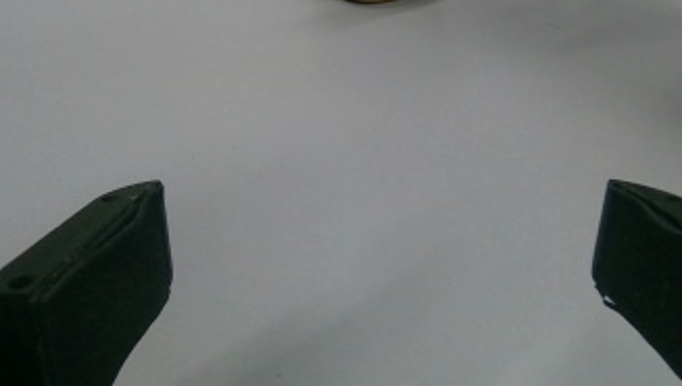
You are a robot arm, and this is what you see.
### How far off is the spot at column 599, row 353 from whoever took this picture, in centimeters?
14.6 cm.

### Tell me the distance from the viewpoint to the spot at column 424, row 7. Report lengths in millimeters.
295 mm.

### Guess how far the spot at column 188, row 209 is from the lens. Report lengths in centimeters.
16.3 cm.

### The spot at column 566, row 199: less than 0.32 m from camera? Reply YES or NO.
YES.

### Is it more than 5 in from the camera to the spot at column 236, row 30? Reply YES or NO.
YES.

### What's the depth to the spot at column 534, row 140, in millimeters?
215 mm.

